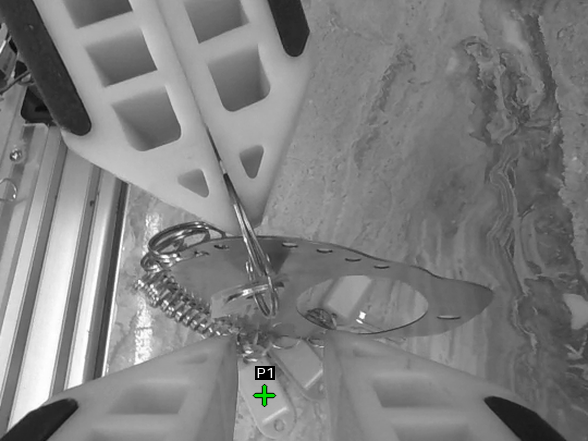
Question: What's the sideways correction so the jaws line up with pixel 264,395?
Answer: Left by 8 millimeters

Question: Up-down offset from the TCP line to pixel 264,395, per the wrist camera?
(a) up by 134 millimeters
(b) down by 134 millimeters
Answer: (b) down by 134 millimeters

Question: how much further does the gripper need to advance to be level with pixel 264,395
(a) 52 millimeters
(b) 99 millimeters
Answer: (b) 99 millimeters

